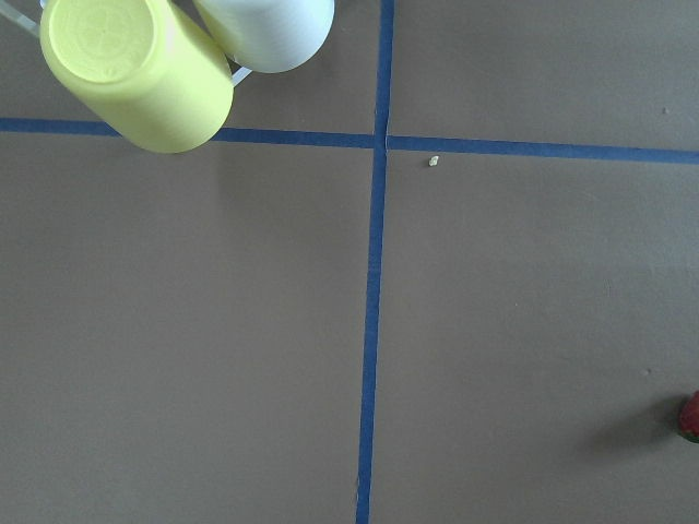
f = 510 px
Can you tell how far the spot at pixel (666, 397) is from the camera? The camera's distance to the spot at pixel (666, 397) comes out to 376 mm.
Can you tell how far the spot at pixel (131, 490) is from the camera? The camera's distance to the spot at pixel (131, 490) comes out to 378 mm.
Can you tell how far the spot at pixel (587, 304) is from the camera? The camera's distance to the spot at pixel (587, 304) comes out to 373 mm.
